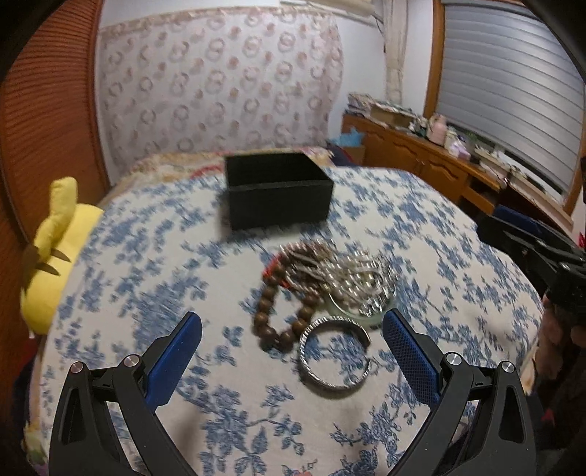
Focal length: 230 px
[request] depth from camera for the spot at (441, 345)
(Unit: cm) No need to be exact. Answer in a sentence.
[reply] The distance between the camera and the spot at (441, 345) comes out to 16cm.
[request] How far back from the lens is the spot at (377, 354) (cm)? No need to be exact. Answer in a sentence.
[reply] The range from the camera to the spot at (377, 354) is 16cm.
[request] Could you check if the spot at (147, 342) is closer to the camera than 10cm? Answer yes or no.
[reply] No.
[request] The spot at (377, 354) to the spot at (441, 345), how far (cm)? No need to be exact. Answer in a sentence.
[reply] The direct distance between the spot at (377, 354) and the spot at (441, 345) works out to 7cm.
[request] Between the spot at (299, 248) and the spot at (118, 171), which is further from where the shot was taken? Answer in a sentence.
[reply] In terms of distance to the camera, between the spot at (118, 171) and the spot at (299, 248) the larger belongs to the spot at (118, 171).
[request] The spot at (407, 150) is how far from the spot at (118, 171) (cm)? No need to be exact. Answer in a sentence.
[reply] The 3D distance between the spot at (118, 171) and the spot at (407, 150) comes to 258cm.
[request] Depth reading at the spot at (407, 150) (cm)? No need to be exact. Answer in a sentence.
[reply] Looking through the camera, the spot at (407, 150) is about 142cm away.
